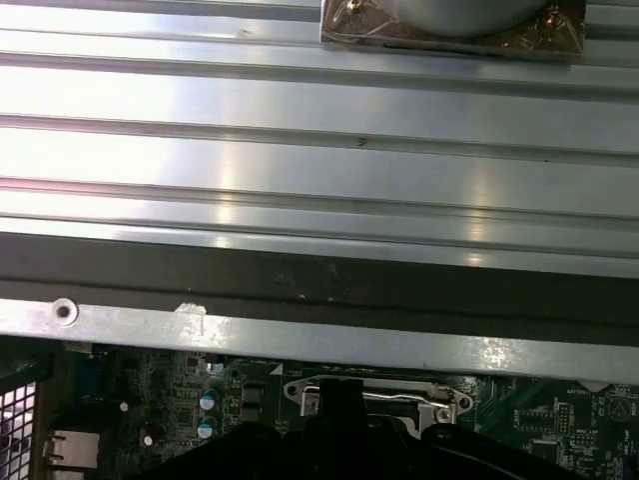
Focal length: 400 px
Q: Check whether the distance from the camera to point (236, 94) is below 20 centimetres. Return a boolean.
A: False
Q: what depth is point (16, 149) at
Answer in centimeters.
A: Measured from the camera, point (16, 149) is 24.8 centimetres away.
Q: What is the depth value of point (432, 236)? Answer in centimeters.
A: Point (432, 236) has a depth from the camera of 24.7 centimetres.
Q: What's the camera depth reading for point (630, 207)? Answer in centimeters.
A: In this image, the depth of point (630, 207) is roughly 24.5 centimetres.
